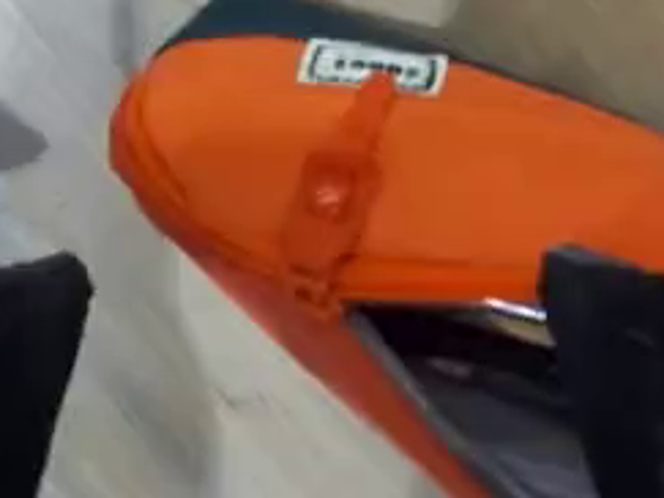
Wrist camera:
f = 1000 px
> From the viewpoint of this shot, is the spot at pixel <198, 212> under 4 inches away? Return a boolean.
False
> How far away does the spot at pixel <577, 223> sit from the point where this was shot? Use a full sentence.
The camera sees the spot at pixel <577, 223> at a depth of 9.1 inches.
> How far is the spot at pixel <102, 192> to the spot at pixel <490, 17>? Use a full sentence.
The distance separating the spot at pixel <102, 192> and the spot at pixel <490, 17> is roughly 5.5 inches.
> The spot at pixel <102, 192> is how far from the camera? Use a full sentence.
The spot at pixel <102, 192> is at a depth of 13.1 inches.
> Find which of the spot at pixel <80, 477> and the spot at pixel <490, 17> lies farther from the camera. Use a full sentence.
Checking the spot at pixel <80, 477> against the spot at pixel <490, 17>, the farther from the camera turns out to be the spot at pixel <80, 477>.
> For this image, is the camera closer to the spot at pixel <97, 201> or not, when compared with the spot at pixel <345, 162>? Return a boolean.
False
